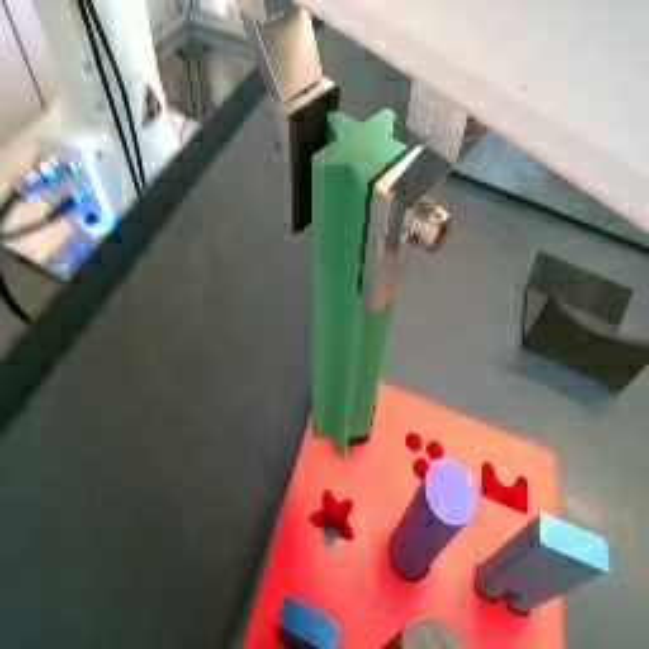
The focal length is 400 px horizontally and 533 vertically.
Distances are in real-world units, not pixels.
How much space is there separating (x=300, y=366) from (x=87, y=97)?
1.074ft

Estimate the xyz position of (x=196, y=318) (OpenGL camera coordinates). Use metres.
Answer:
(-0.101, 0.006, -0.332)

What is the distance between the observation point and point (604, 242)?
0.600 metres

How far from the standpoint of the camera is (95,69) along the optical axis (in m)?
0.416

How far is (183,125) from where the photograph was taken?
655 millimetres

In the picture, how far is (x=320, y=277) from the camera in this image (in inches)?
5.88

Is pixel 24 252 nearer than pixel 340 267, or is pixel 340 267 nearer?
pixel 340 267

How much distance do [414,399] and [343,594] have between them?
0.499 ft

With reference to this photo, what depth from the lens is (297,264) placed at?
42.9 centimetres

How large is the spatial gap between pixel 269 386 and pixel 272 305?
2.39 inches

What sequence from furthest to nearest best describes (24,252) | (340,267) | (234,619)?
1. (24,252)
2. (234,619)
3. (340,267)

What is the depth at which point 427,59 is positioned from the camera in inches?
2.95

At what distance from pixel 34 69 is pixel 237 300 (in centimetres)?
53.9

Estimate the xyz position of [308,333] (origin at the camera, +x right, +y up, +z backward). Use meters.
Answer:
(-0.009, -0.005, -0.428)

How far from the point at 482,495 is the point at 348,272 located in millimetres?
275

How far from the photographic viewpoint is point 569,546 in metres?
0.233

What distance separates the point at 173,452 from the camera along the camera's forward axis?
11.98 inches

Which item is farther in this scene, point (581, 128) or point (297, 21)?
point (297, 21)

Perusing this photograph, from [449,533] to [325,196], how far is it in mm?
191

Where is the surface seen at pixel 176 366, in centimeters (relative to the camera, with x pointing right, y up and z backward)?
(-11.1, -2.3, -31.4)

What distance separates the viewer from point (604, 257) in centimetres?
58.3

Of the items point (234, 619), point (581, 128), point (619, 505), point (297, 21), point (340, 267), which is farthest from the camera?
point (619, 505)

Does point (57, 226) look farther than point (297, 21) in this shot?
Yes
